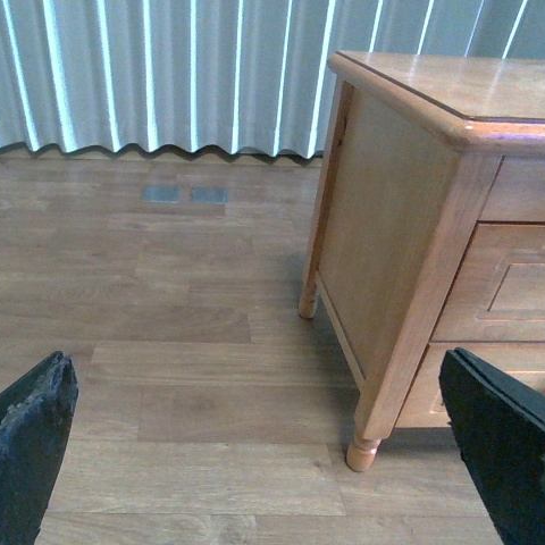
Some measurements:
How far does the camera sit from the wooden nightstand at (441, 244)? Reply in plain English. -> Estimated at 445 millimetres.
How far does the camera sit from the drawer at (531, 190)? Reply in plain English. -> Estimated at 413 millimetres.
If I wanted my jaws lined up with the wooden nightstand at (441, 244), how far would I slide sideways? Reply in plain English. -> Best guess: 219 millimetres right.
I need to line up with the drawer at (531, 190). How far sideways? Reply in plain English. -> Something like 287 millimetres right.
